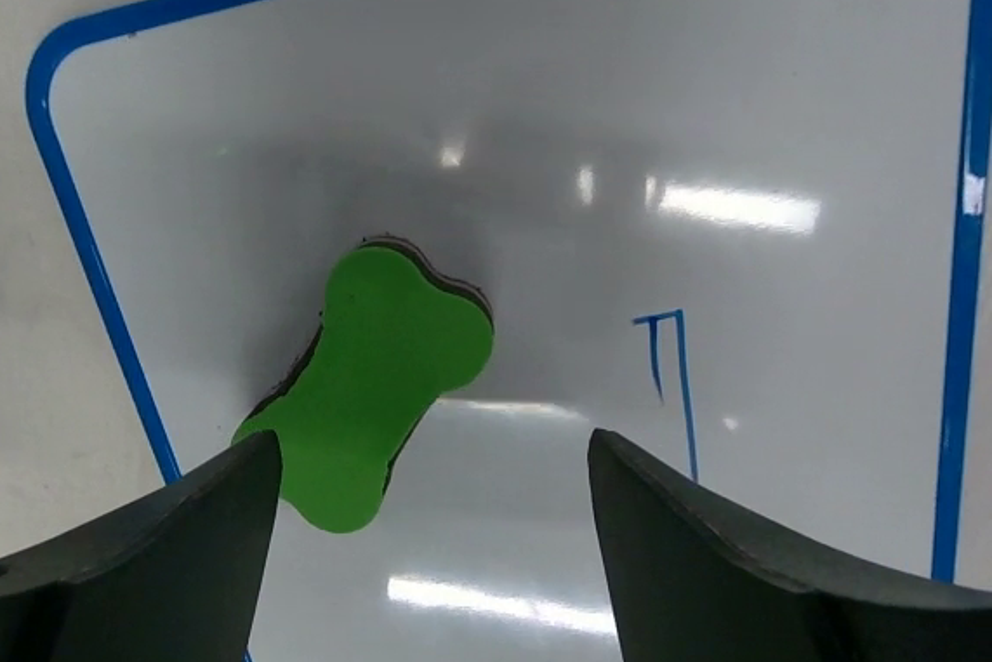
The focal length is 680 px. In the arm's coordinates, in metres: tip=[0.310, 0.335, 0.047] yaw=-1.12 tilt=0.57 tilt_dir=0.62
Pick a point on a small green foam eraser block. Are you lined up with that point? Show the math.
Small green foam eraser block: pixel (403, 337)
Going straight down, the gripper lands at: (446, 398)
Offset right in the image ≈ -0.008 m
Offset up in the image ≈ 0.022 m
Image right, in the arm's axes = (cos(yaw), sin(yaw)) = (cos(-1.12), sin(-1.12)) = (0.436, -0.900)
Image up, in the arm's axes = (-sin(yaw), cos(yaw)) = (0.900, 0.436)
Move = offset right × image right + offset up × image up = -0.008 × (0.436, -0.900) + 0.022 × (0.900, 0.436) = (0.016, 0.017) m
Goal = tip + move = (0.310, 0.335) + (0.016, 0.017) = (0.326, 0.352) m
Length of the move = √(0.016² + 0.017²) = 0.023 m
Lined up (within 0.02 m)? 0.023 ≥ 0.02, so no
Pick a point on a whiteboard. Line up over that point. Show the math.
Whiteboard: pixel (681, 153)
Going straight down, the gripper lands at: (446, 398)
Offset right in the image ≈ 0.053 m
Offset up in the image ≈ 0.062 m
Image right, in the arm's axes = (cos(yaw), sin(yaw)) = (cos(-1.12), sin(-1.12)) = (0.436, -0.900)
Image up, in the arm's axes = (-sin(yaw), cos(yaw)) = (0.900, 0.436)
Move = offset right × image right + offset up × image up = 0.053 × (0.436, -0.900) + 0.062 × (0.900, 0.436) = (0.079, -0.021) m
Goal = tip + move = (0.310, 0.335) + (0.079, -0.021) = (0.389, 0.314) m
Length of the move = √(0.079² + (-0.021)²) = 0.082 m
Lined up to begin with (within 0.02 m)? 0.082 ≥ 0.02, so no
